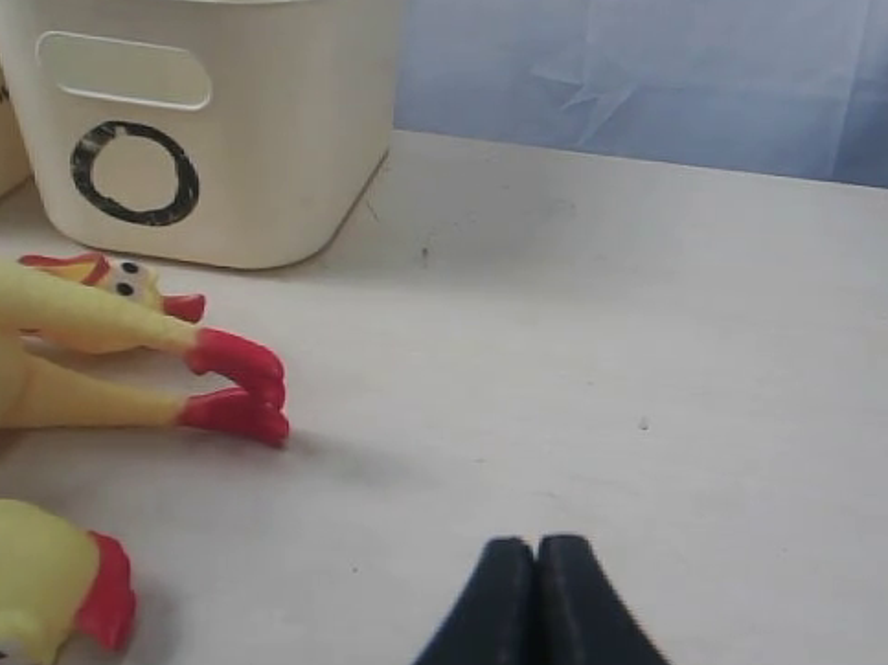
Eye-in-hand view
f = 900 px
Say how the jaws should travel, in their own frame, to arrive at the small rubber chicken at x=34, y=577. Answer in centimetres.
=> 15.0 centimeters to the left; 8.6 centimeters down; 13.7 centimeters forward.
